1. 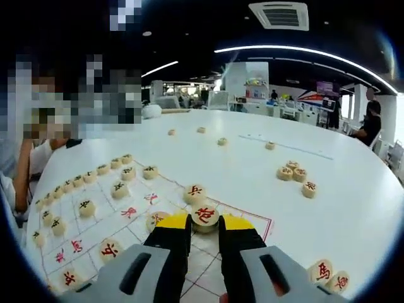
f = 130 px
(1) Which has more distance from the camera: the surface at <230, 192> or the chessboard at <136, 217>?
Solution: The surface at <230, 192>, by depth.
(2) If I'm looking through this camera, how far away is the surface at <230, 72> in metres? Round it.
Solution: The surface at <230, 72> sits about 4.38m away.
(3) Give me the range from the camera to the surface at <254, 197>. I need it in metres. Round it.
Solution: Looks like 0.15m.
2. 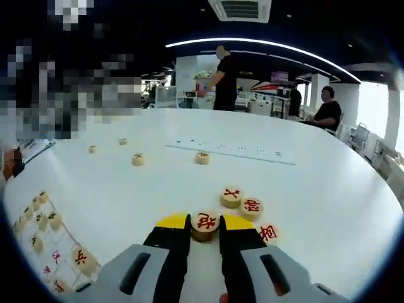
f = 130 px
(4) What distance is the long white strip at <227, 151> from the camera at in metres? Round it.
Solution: That's 0.27m.
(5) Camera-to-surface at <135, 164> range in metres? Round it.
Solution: Close to 0.22m.
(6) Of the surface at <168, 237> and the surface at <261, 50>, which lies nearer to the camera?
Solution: The surface at <168, 237> is closer to the camera.
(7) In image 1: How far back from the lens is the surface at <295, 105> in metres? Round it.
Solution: The camera is 3.82m from the surface at <295, 105>.
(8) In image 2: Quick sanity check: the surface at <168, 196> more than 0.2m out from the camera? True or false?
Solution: False.
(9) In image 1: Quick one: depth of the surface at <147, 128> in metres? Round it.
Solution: About 0.55m from the camera.
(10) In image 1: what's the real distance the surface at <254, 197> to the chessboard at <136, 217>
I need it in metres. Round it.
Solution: About 0.15m, straight-line.
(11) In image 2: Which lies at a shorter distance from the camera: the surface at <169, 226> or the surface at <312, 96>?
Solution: Closer: the surface at <169, 226>
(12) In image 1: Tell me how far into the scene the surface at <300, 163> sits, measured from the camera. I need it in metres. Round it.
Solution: The camera is 0.22m from the surface at <300, 163>.
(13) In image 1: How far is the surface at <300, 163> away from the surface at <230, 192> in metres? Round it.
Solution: About 0.18m apart.
